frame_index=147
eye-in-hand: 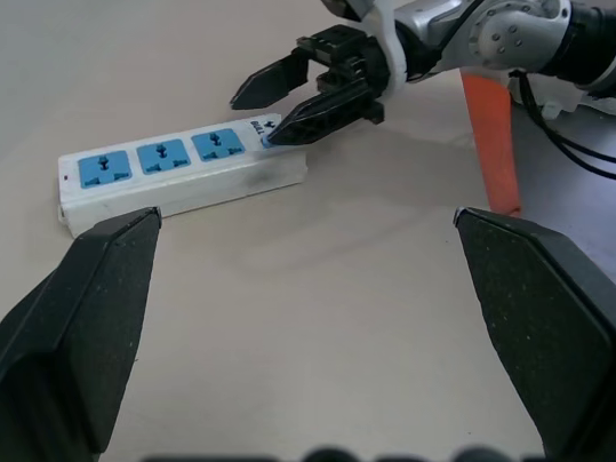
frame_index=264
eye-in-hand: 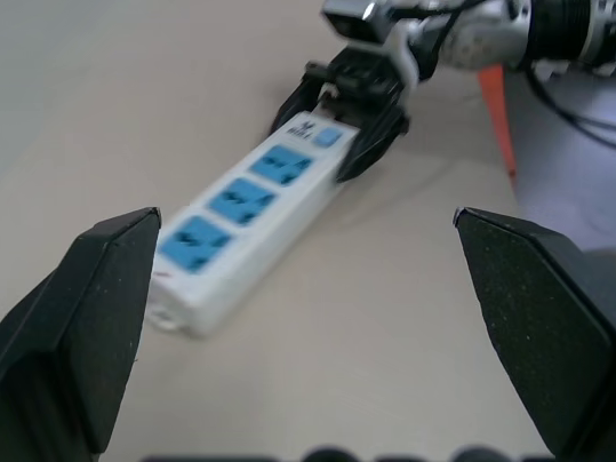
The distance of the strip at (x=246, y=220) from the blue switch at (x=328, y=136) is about 9.4 centimetres.
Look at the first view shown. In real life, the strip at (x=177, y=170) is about 16.6 centimetres long.
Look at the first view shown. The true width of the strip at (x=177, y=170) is 6.0 centimetres.
